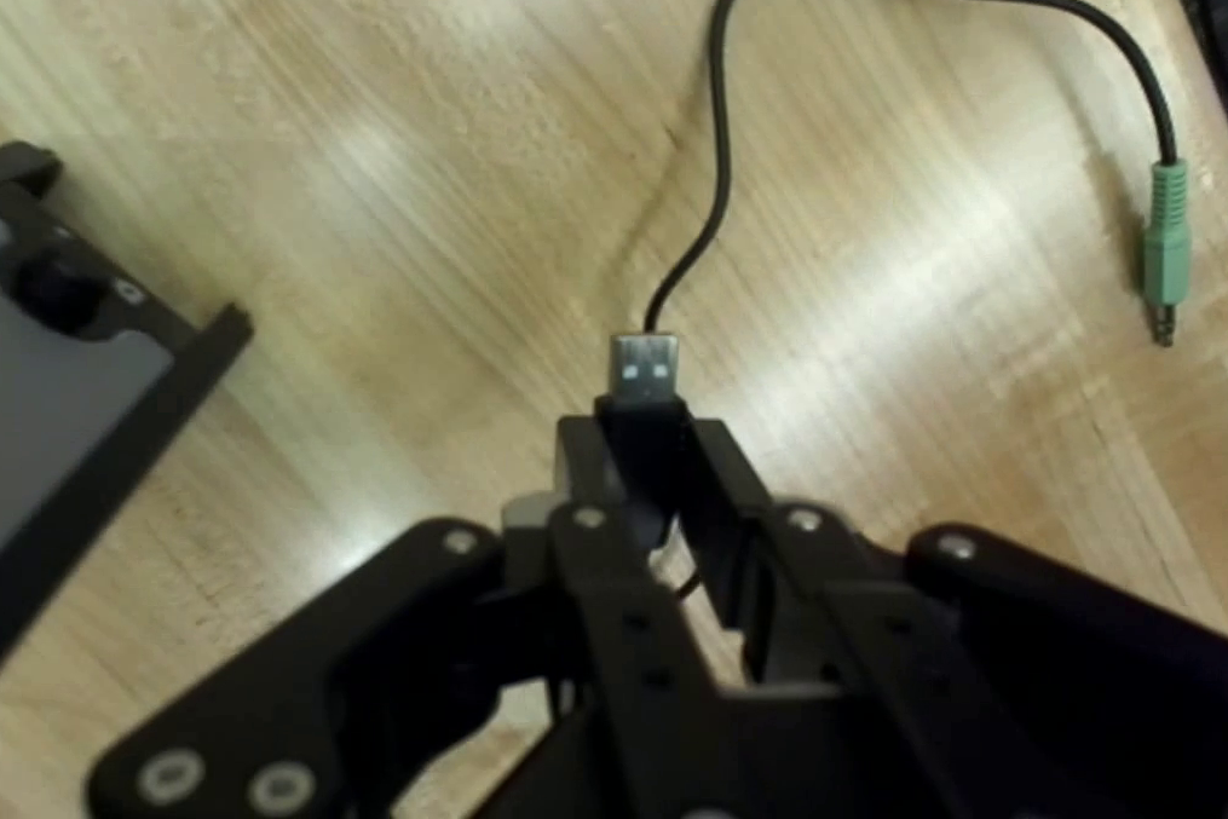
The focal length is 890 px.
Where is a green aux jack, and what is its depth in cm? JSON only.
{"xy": [1168, 237], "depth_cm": 21.0}
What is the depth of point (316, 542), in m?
0.238
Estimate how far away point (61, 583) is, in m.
0.116
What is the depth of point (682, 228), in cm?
21.5
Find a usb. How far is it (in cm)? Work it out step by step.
Pixel: (644, 365)
Opposite edges: (644, 335), (644, 402)
Apparent span = 402 - 335 = 67 px
Real span ≈ 1.2 cm
Depth = focal length * real span / apparent span = 890 * 1.2 / 67 = 15.9 cm
